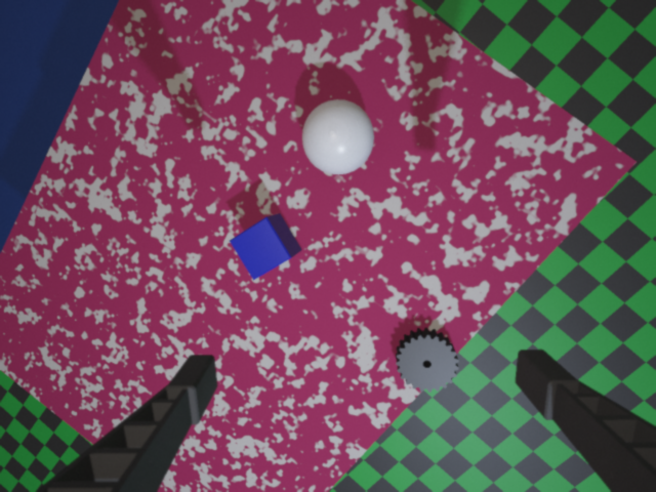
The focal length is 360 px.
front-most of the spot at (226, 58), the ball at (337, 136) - the ball at (337, 136)
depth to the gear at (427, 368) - 23.7 cm
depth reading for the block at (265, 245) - 22.4 cm
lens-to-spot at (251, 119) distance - 24.3 cm
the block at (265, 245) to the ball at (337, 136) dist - 8.0 cm
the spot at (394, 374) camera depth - 25.6 cm
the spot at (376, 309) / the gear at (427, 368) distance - 5.1 cm
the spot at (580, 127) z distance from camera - 21.0 cm
